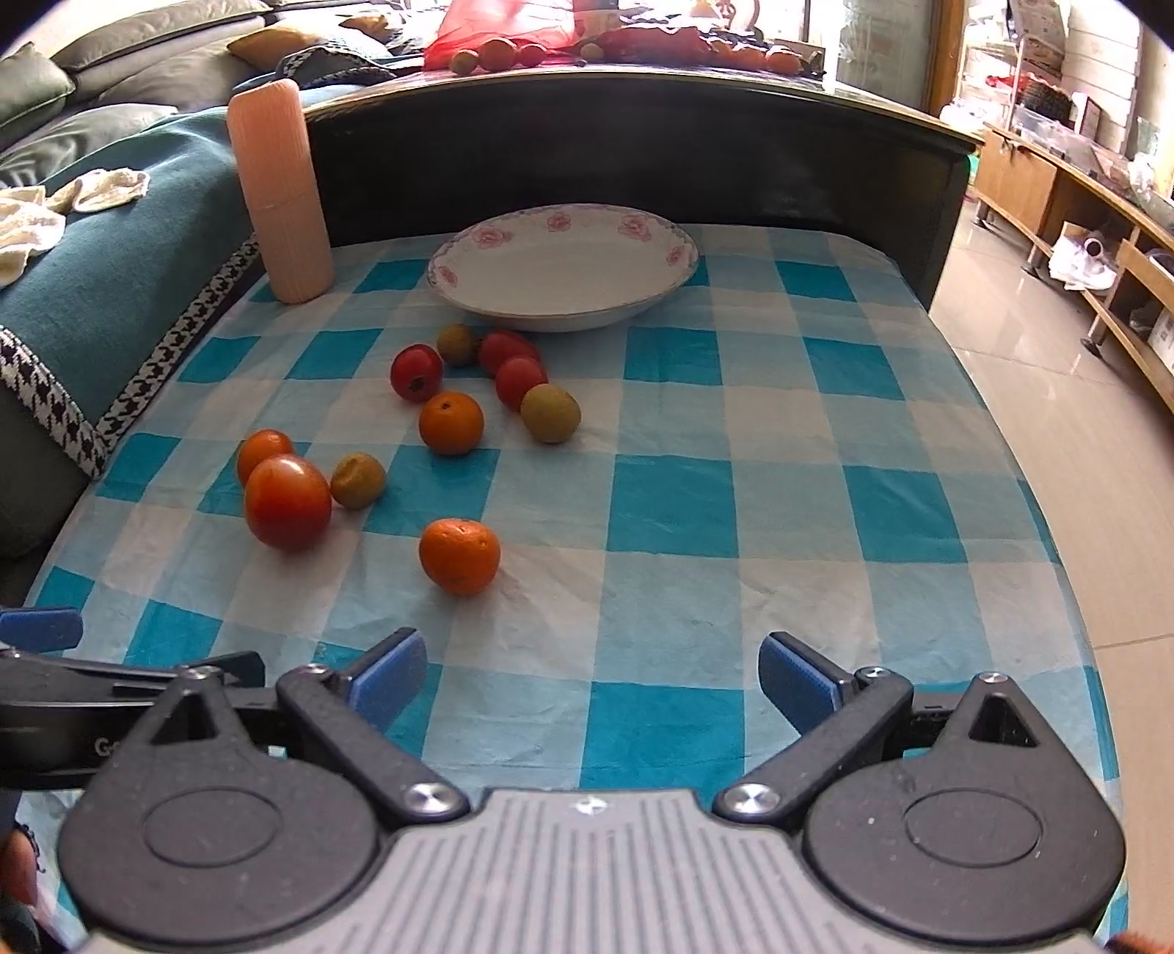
(1) If the wrist camera were rolled a half turn about its viewing axis before the shot, which side of the tall pink cylinder at (266,124) would the tan round fruit at (454,343) appear on, right or left?
Solution: Left
(2) Suppose the blue-checked cloth at (784,452) and a cup placed at the exact middle of the image trade positions. Which way does the blue-checked cloth at (784,452) travel, left or right?
Solution: Left
(3) Compared with the tall pink cylinder at (266,124), which side edge of the frame is the tan round fruit at (454,343) farther from, left or right?
Solution: Left
